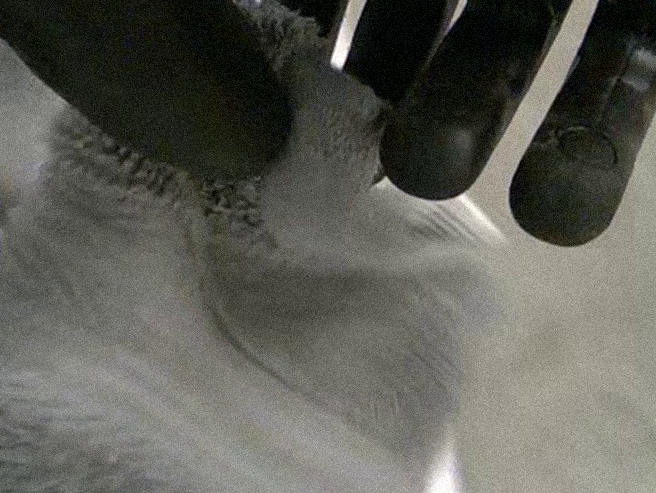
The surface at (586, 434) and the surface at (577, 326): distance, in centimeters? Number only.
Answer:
8.8
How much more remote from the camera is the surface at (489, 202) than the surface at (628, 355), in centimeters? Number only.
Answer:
8.8
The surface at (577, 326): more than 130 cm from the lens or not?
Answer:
no
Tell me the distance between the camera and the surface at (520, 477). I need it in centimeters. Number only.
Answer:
58.8
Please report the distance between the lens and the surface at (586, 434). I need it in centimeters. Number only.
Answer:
57.0
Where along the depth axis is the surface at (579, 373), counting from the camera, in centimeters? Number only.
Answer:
58.3
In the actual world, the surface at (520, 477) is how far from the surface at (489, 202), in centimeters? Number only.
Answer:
24.3
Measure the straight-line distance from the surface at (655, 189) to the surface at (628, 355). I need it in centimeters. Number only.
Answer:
14.0
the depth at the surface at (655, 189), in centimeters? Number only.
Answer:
58.6
